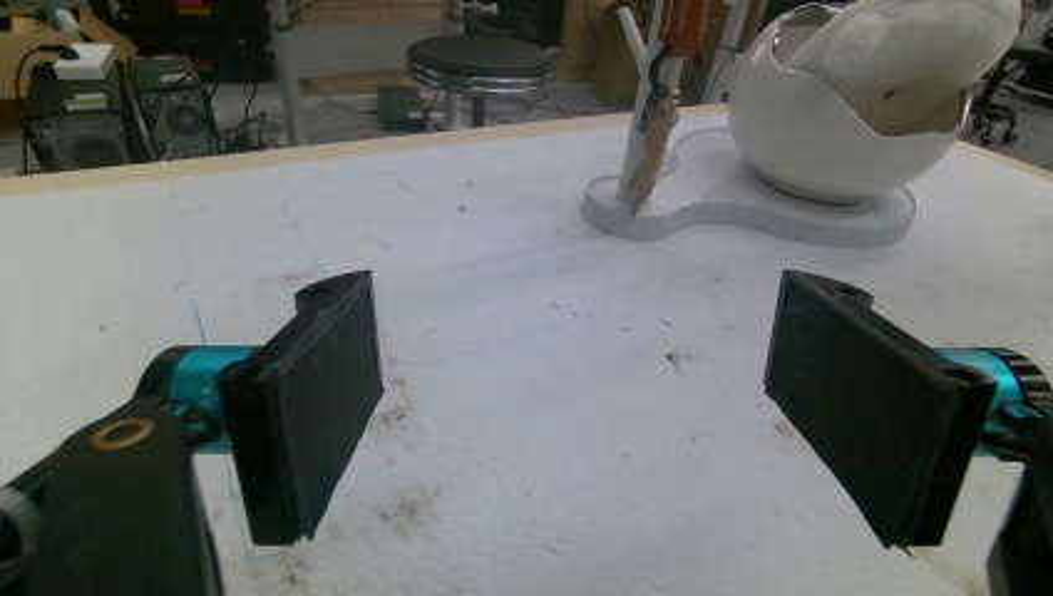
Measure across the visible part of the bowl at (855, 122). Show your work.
Actual size ≈ 12.7 cm
Edge pixels: (744, 60), (925, 172)
Apparent size = √((925 − 744)² + (172 − 60)²) = 213 px
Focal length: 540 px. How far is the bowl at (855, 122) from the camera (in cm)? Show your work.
Depth = focal length × actual size / apparent size = 540 × 12.7 / 213 = 32.2 cm
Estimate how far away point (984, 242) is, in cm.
37.1
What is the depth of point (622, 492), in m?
0.176
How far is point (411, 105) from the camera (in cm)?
213.8
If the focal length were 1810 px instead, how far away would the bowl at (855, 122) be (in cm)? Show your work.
Depth = focal length × actual size / apparent size = 1810 × 12.7 / 213 = 107.9 cm
